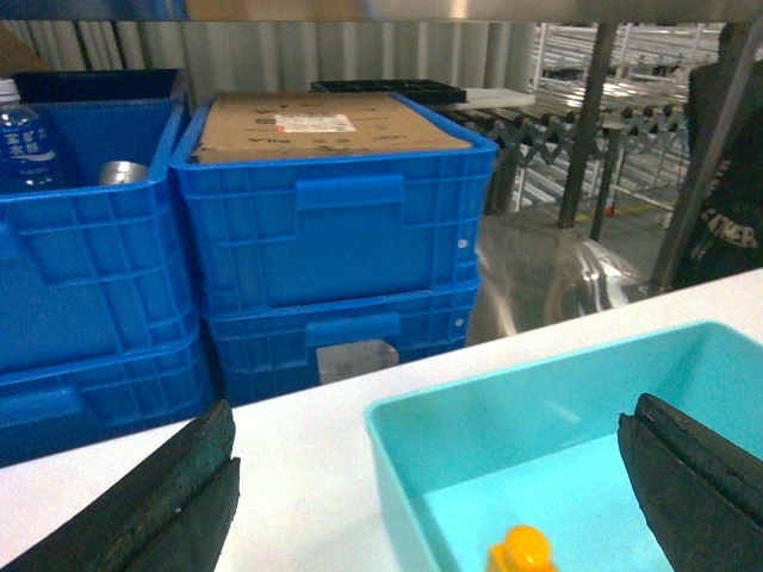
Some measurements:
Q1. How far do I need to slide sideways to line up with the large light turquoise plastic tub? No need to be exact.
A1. right by 0.05m

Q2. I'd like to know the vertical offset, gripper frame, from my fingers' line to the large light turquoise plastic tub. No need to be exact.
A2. down by 0.25m

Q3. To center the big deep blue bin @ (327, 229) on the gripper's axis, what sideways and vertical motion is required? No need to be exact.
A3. left by 0.07m, then down by 0.12m

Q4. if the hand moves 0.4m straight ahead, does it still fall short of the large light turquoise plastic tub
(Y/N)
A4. N

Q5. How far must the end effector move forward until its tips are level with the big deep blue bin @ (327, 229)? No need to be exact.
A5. ~0.38m

